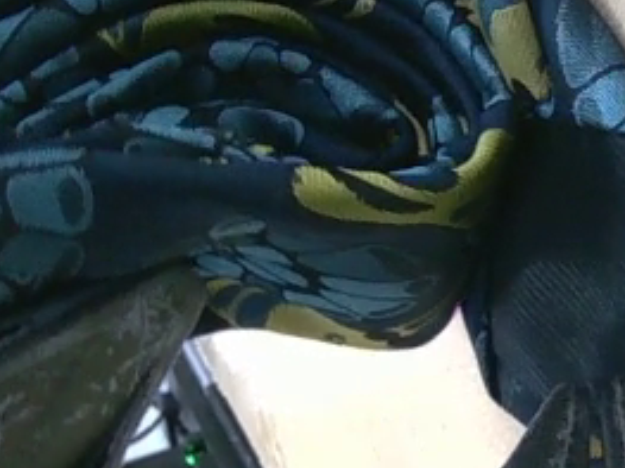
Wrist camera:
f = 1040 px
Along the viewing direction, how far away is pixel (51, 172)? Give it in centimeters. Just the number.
12.6
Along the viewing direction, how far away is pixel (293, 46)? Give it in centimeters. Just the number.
16.1
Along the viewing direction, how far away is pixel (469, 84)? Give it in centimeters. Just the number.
14.5
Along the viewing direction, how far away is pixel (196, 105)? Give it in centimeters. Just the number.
16.4
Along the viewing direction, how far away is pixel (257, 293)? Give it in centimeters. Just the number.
16.0
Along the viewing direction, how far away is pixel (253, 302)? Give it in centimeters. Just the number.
16.4
